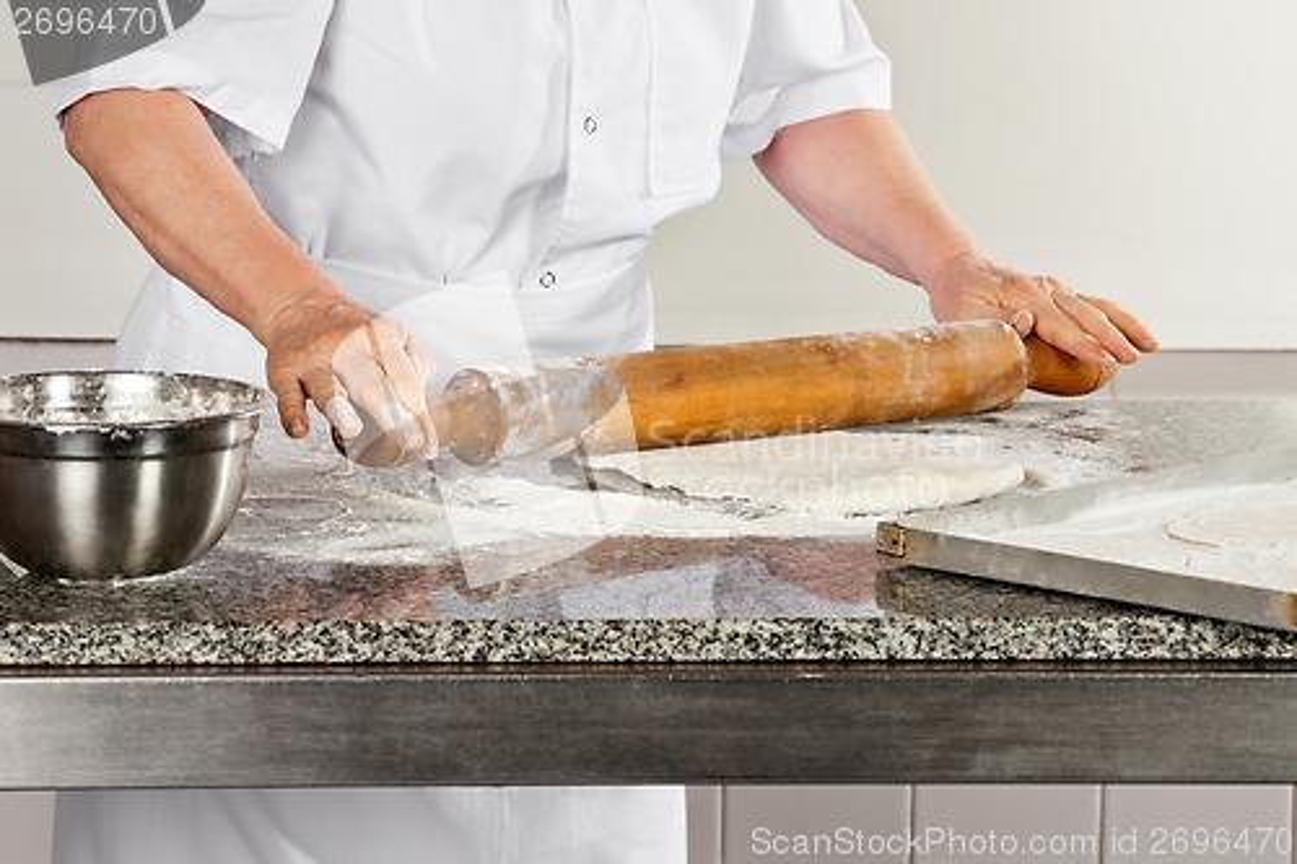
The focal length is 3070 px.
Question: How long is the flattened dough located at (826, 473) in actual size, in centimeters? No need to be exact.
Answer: Approximately 33 cm.

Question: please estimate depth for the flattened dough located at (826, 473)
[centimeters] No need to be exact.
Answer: Approximately 231 cm.

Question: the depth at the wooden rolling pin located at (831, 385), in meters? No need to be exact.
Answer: Approximately 2.42 m.

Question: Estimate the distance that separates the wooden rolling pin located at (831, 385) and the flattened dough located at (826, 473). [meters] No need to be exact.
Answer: Approximately 0.13 m.

